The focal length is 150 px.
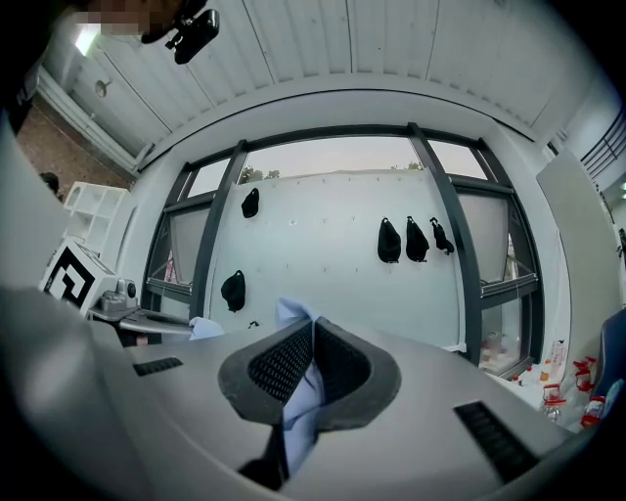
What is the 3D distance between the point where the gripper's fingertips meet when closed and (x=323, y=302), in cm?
70.5

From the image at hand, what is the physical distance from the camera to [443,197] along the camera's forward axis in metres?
0.77

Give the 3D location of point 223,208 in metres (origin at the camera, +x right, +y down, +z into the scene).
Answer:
(-0.724, -0.283, 1.060)

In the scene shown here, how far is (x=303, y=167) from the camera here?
111.8 cm

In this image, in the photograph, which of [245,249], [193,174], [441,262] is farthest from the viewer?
[193,174]

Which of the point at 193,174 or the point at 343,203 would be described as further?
the point at 193,174

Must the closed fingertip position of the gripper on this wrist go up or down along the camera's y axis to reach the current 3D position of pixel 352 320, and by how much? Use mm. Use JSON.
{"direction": "down", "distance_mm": 342}

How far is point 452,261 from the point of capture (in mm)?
692

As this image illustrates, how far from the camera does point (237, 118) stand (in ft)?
3.47

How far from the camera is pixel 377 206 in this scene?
88.2cm

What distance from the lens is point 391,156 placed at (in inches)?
40.71

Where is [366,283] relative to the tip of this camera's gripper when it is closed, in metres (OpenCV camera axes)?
(0.284, 0.155, 0.649)

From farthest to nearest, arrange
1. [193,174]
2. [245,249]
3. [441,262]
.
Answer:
[193,174] → [245,249] → [441,262]

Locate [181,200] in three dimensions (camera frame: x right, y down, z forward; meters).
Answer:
(-1.347, -0.449, 1.173)

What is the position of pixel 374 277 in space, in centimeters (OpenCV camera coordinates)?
(32.1, 17.8, 75.7)

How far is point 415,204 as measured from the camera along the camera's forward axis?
2.763ft

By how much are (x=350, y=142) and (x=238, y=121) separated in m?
1.09

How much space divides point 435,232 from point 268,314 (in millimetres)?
1099

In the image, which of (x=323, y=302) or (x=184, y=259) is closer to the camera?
(x=323, y=302)

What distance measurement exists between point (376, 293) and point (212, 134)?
2.03m

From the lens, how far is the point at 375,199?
90.2 cm

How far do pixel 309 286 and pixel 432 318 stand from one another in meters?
0.71

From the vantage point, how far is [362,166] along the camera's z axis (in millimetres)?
1030

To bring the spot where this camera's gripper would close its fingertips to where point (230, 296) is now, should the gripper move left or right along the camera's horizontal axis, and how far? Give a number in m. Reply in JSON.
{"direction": "left", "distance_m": 0.480}

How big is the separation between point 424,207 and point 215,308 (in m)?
1.53

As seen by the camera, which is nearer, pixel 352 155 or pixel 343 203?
pixel 343 203

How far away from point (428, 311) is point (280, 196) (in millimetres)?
1188
